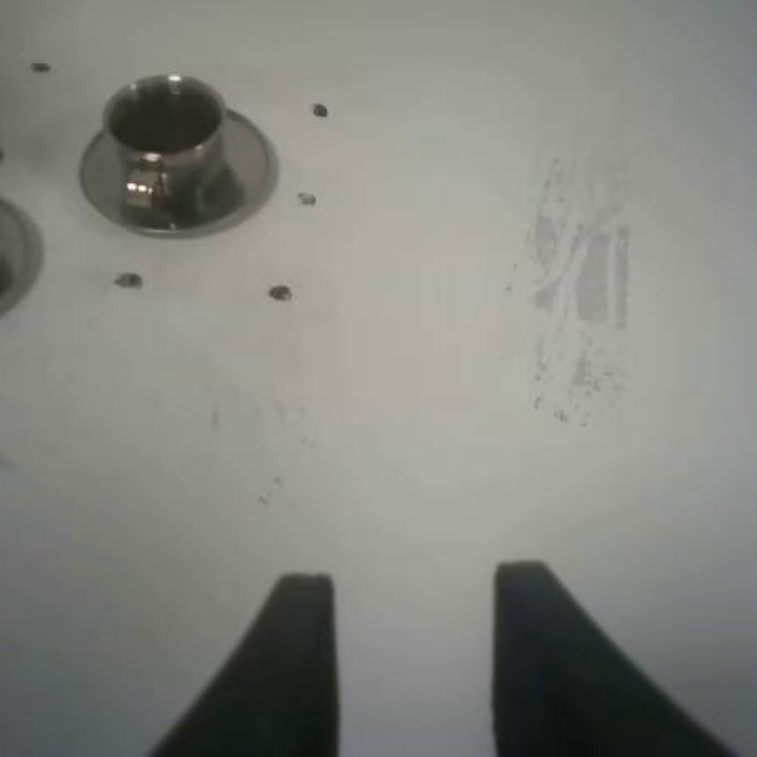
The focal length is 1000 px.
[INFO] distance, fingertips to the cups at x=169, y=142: 39.4 centimetres
